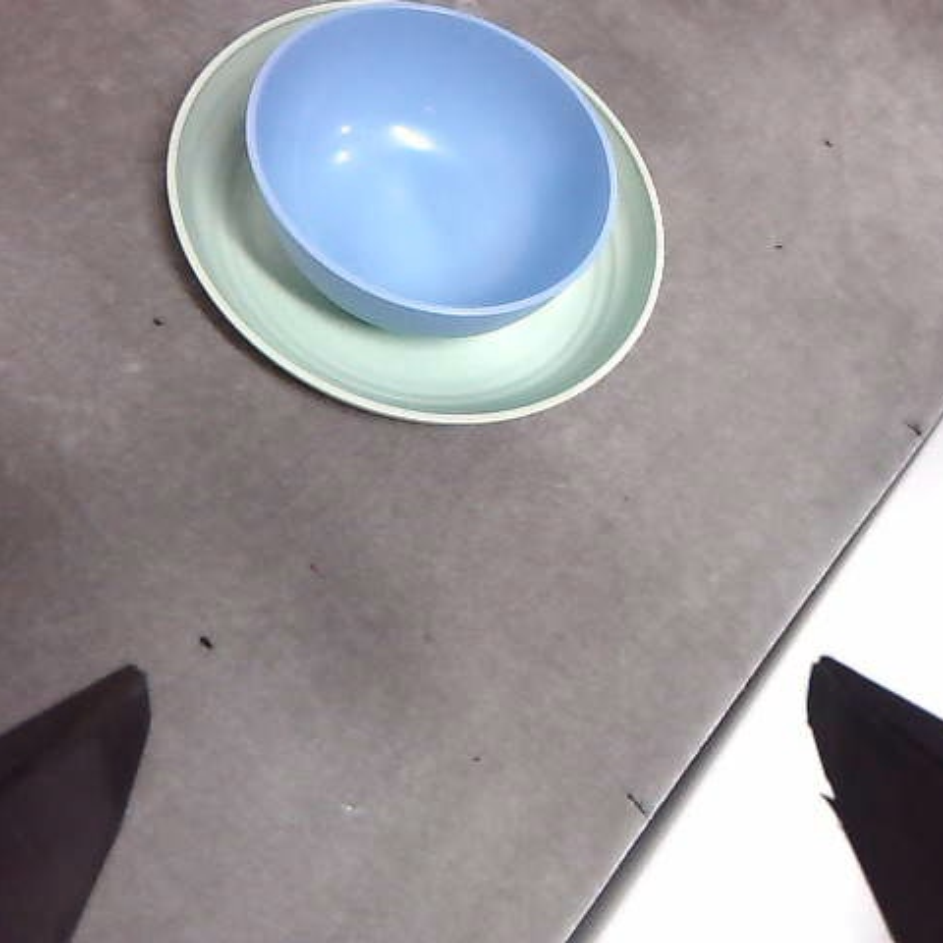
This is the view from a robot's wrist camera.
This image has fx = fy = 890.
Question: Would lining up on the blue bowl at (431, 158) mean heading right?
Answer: No.

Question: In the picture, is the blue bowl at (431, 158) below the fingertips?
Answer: No.

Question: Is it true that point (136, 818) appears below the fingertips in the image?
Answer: Yes.

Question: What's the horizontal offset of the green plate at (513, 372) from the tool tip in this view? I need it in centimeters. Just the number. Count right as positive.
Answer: 1.2

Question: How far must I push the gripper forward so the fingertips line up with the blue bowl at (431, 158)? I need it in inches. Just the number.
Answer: 11.9

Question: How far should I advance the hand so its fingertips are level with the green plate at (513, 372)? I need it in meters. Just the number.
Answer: 0.245

